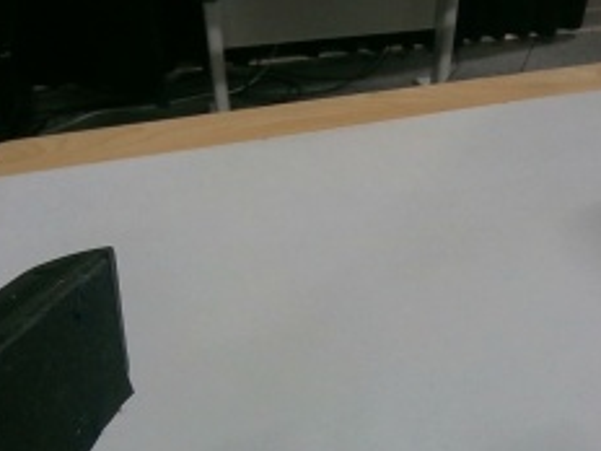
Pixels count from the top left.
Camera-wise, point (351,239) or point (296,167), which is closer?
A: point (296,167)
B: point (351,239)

B

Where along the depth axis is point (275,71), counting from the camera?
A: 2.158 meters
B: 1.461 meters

A

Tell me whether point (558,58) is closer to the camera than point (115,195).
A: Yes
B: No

B

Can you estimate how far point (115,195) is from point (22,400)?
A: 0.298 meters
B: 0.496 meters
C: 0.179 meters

A

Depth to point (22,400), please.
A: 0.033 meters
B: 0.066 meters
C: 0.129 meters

B

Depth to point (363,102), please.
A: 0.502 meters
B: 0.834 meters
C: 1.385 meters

A

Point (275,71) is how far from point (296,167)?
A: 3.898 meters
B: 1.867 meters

B

